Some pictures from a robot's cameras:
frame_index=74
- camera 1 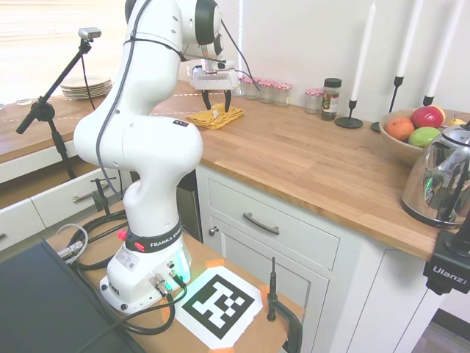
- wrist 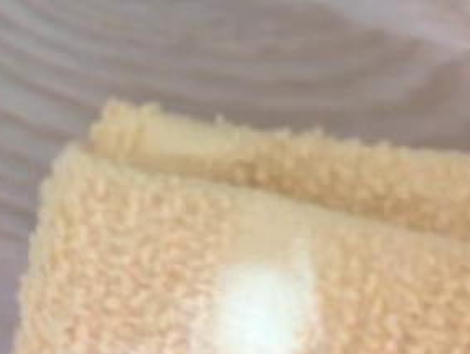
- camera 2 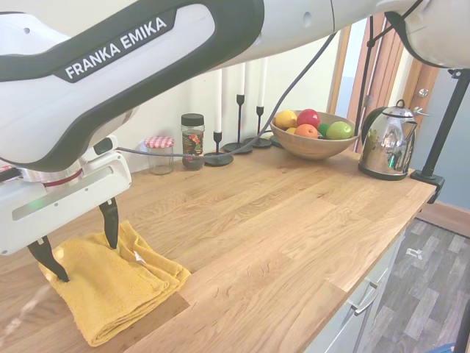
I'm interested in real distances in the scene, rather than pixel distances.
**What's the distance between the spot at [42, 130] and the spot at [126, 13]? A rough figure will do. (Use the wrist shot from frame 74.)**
Roughly 2 centimetres.

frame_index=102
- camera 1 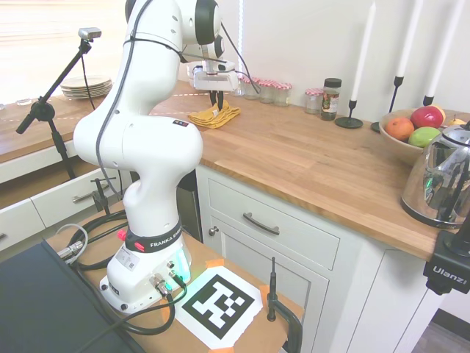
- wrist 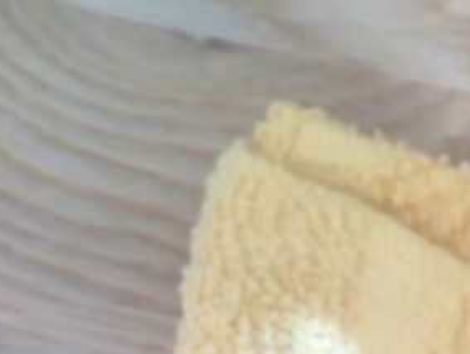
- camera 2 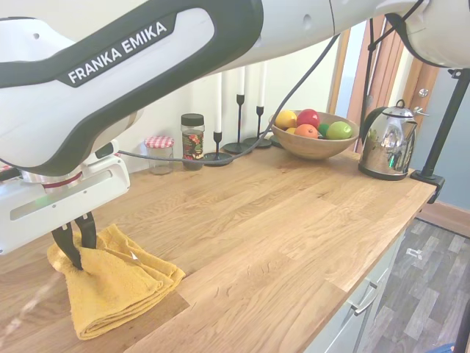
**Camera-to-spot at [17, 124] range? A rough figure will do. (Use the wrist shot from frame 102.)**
Roughly 15 centimetres.

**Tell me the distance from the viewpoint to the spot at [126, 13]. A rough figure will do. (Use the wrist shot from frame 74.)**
Roughly 16 centimetres.

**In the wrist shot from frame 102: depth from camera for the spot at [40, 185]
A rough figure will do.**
Roughly 15 centimetres.

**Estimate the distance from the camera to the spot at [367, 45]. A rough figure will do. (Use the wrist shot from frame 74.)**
Roughly 16 centimetres.

